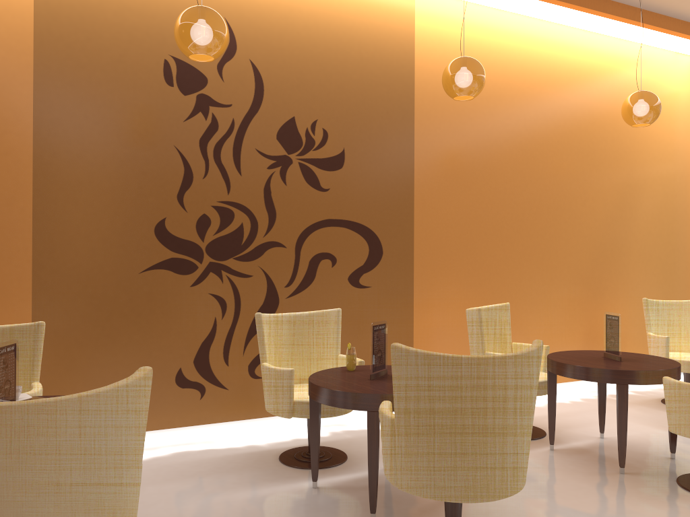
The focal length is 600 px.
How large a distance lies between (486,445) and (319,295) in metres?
2.71

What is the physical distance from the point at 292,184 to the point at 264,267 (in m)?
0.73

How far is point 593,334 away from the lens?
649cm

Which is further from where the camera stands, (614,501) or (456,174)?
(456,174)

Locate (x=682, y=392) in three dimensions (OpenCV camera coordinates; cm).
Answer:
(198, 78, 350)

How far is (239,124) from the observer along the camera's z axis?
4.75 meters

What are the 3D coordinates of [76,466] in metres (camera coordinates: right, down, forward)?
(-0.78, 0.61, 1.75)

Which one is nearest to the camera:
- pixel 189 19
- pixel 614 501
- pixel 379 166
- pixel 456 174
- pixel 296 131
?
pixel 189 19

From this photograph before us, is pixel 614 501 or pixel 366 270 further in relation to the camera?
pixel 366 270

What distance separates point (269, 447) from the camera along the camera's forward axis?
14.4ft

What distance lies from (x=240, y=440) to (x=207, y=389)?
47cm

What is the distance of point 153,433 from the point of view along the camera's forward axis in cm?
457

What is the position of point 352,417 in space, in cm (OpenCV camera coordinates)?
(7, 140, 526)

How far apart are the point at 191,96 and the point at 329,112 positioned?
1161 mm

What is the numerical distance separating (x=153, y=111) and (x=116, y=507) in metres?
3.27

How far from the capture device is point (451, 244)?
566 cm

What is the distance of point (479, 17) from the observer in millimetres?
5806

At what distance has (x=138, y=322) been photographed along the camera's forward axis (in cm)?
441

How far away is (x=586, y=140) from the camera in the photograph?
21.1 ft

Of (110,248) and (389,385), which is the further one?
(110,248)

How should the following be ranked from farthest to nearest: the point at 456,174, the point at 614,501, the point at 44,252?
the point at 456,174 → the point at 44,252 → the point at 614,501

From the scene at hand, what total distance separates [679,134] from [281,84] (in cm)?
502

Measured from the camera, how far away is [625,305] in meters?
6.71
